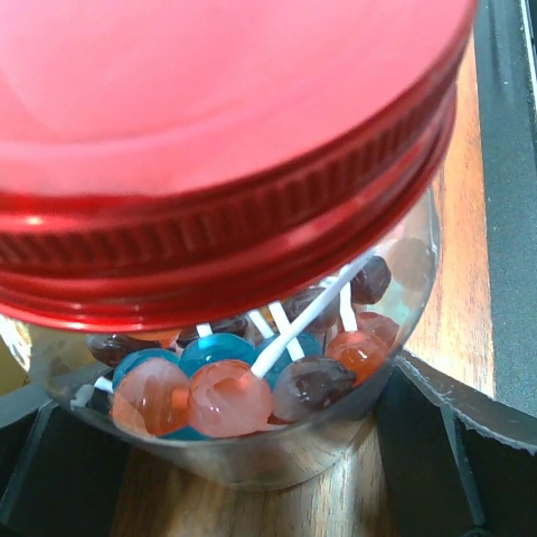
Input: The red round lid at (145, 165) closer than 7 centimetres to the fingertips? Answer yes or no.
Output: No.
